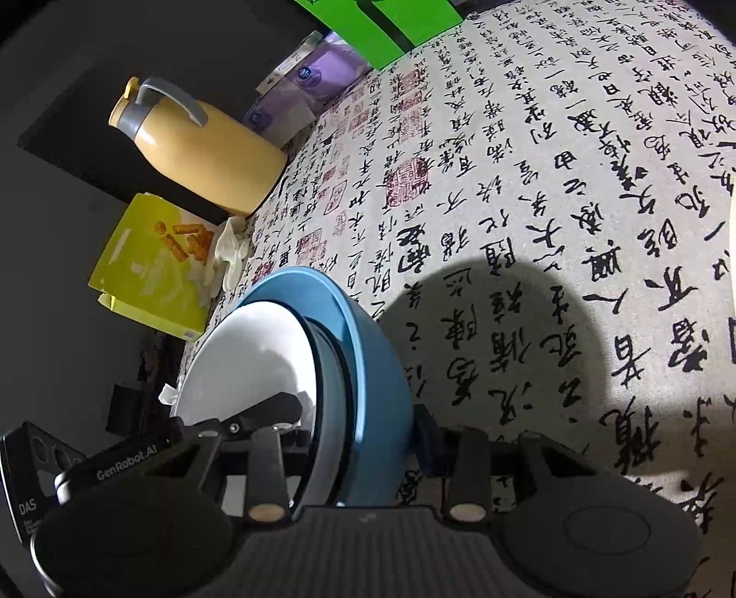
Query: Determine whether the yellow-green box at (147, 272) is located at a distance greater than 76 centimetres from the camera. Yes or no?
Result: no
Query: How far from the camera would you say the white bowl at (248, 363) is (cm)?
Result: 18.1 centimetres
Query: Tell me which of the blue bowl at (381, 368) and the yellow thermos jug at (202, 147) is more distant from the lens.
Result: the yellow thermos jug
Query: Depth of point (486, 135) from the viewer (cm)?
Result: 22.3 centimetres
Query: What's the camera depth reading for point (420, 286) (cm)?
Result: 21.7 centimetres
